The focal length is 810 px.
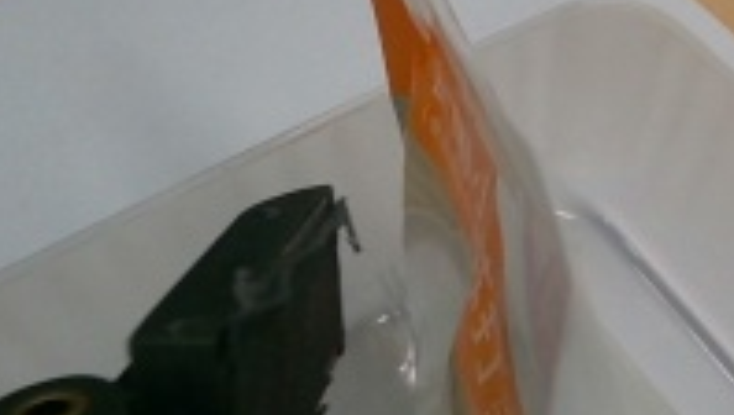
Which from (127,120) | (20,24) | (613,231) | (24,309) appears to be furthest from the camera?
(20,24)

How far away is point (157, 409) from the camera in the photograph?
71 mm

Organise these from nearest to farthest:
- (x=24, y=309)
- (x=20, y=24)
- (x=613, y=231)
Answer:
(x=24, y=309) < (x=613, y=231) < (x=20, y=24)

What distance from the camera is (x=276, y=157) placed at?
203mm

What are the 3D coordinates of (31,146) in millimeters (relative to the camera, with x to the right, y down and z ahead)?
(-122, -23, 329)

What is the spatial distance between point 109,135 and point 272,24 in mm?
80

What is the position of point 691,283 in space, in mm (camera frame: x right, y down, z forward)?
(109, 26, 257)

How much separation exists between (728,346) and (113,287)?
18.4 centimetres

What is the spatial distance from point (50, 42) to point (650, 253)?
25.7cm

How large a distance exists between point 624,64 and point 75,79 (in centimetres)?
22.2

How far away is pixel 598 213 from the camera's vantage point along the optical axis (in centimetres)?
28.0

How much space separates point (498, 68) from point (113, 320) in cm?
11.7

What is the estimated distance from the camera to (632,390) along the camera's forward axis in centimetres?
25.0

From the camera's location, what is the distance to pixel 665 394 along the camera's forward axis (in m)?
0.248

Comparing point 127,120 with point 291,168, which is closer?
point 291,168

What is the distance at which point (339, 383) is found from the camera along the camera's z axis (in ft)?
0.859

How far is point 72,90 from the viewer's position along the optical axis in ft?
1.126

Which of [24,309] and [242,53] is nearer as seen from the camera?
[24,309]

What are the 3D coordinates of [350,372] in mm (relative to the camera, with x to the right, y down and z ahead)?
(-4, 53, 263)

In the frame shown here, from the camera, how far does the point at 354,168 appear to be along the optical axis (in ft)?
0.717

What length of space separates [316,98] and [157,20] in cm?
8.4

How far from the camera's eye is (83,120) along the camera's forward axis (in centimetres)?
33.3
